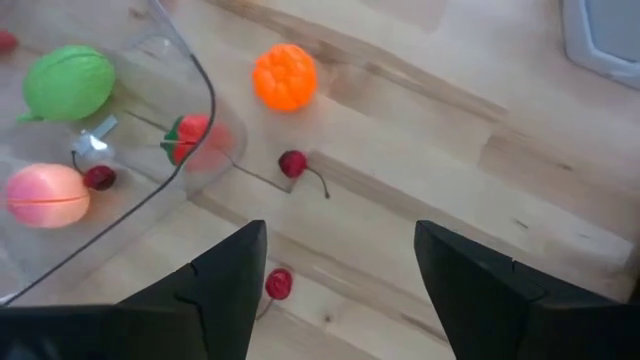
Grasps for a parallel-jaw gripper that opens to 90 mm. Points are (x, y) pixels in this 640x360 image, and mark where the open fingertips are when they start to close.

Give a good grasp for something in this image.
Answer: [[163, 170], [234, 114]]

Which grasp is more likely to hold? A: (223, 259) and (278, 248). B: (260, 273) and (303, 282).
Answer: B

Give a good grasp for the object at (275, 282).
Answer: [[258, 278], [305, 284]]

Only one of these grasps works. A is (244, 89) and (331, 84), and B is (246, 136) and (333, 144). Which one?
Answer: A

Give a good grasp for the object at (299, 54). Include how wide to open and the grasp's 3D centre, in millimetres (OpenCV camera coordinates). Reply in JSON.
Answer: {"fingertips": [[249, 103], [327, 69]], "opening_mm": 72, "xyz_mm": [-27, -78, 273]}

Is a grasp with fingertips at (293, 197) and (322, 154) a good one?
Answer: No

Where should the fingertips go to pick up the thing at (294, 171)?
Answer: [[277, 184], [310, 144]]

